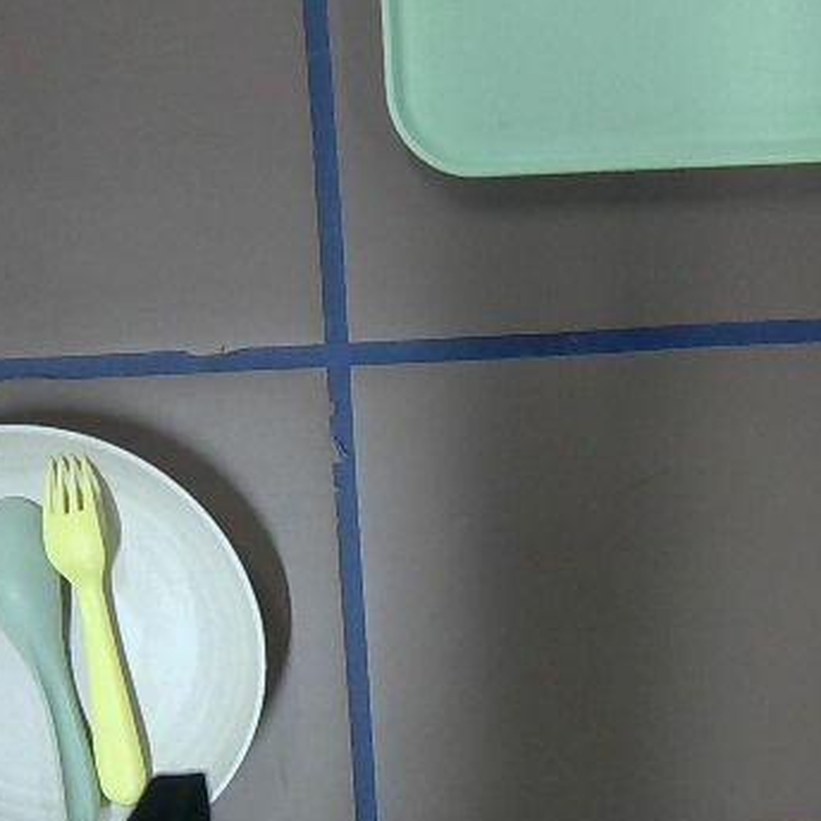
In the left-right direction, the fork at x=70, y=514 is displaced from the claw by 0.180 m to the left.
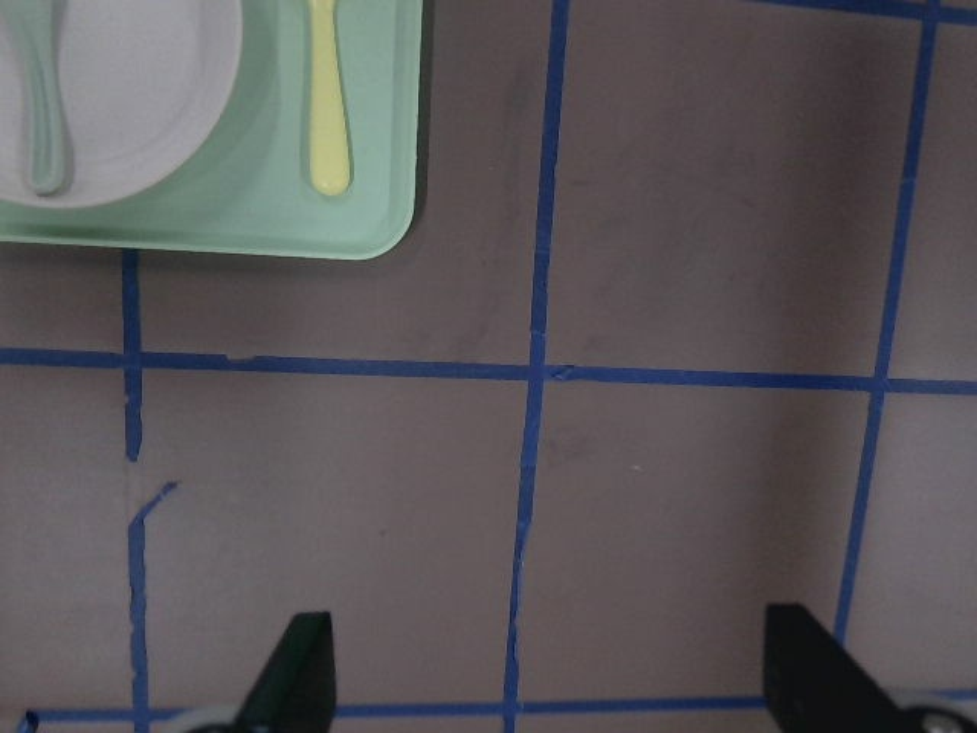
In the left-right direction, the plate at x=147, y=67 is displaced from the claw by 0.206 m to the left.
